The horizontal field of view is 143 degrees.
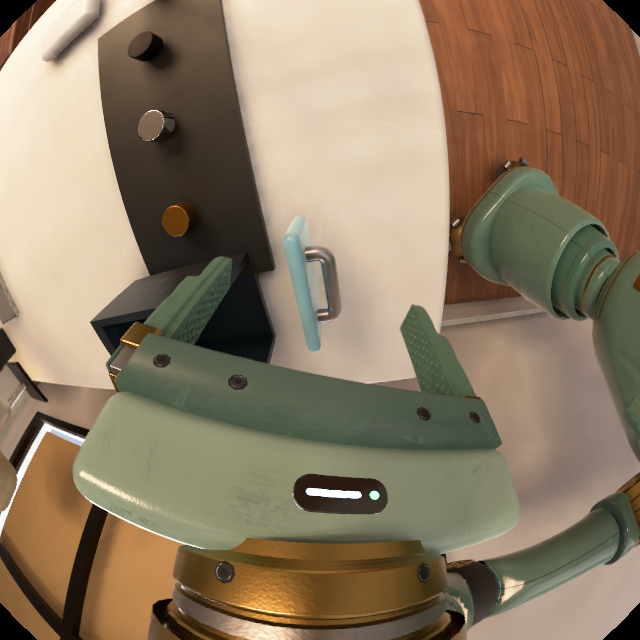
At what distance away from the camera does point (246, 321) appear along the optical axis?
0.865 feet

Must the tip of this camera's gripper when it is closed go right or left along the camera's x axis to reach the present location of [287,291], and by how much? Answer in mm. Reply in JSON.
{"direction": "left", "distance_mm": 33}

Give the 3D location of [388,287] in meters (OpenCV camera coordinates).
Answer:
(0.067, -0.032, 0.245)

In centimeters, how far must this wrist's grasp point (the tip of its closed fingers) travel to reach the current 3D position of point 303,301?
1.4

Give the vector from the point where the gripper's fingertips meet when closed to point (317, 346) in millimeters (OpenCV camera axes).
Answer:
(-3, 34, 28)

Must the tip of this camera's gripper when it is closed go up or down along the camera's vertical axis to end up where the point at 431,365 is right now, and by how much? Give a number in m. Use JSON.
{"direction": "down", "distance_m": 0.037}

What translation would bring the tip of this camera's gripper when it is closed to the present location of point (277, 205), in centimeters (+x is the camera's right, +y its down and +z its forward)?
(-3.7, -8.3, 5.1)

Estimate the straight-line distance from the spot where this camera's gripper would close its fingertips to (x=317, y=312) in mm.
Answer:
34

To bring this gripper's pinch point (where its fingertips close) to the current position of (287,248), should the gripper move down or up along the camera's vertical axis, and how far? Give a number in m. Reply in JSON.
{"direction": "up", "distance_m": 0.025}

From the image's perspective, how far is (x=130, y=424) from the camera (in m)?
0.04

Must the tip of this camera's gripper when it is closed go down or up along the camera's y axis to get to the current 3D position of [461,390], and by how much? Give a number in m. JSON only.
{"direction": "down", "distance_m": 0.045}

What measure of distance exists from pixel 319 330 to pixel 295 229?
2.92 inches

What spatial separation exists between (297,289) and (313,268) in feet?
0.14

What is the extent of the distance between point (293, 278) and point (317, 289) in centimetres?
5.4

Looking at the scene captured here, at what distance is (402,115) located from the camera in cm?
15.4

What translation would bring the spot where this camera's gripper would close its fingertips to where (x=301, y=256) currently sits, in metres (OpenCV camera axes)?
(-0.012, -0.021, -0.008)

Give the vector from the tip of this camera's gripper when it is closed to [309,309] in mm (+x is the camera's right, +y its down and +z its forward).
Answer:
(-8, 8, 11)

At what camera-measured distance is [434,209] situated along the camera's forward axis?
19.8 cm

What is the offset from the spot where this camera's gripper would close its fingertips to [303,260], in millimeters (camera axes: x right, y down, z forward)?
(-11, -20, -5)

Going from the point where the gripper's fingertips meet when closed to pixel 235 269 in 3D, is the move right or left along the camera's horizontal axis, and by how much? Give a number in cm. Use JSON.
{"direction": "left", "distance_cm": 6.7}
